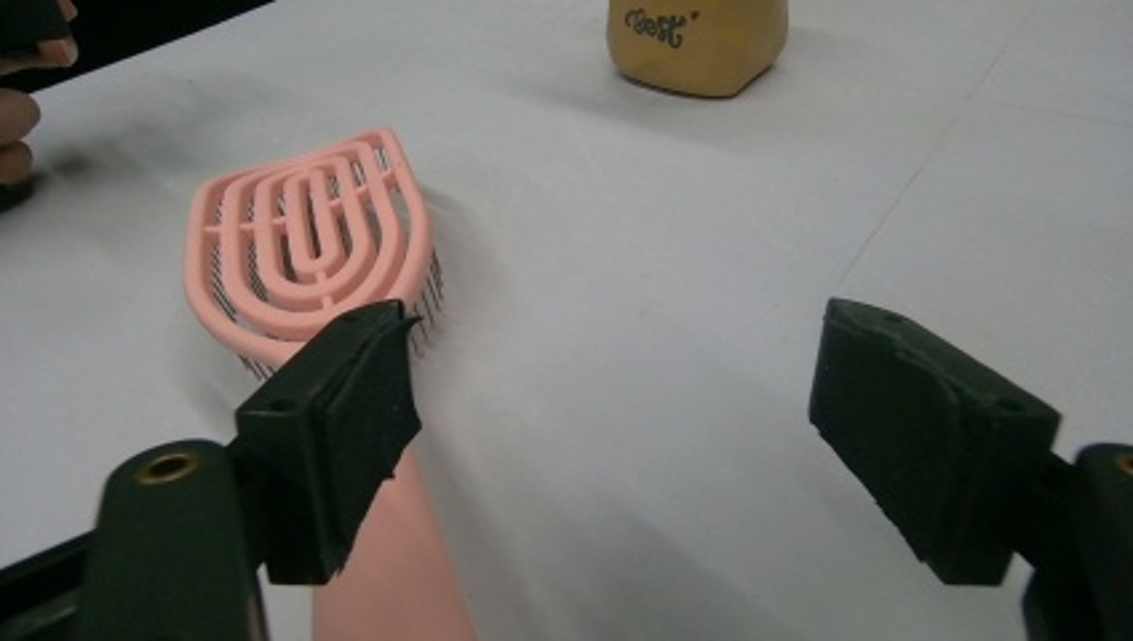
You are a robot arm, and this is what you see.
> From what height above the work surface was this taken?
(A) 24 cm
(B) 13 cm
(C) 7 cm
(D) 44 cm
B
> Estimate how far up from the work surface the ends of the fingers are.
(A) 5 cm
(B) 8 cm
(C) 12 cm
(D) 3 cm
A
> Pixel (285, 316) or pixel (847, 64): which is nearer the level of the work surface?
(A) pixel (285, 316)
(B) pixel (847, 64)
B
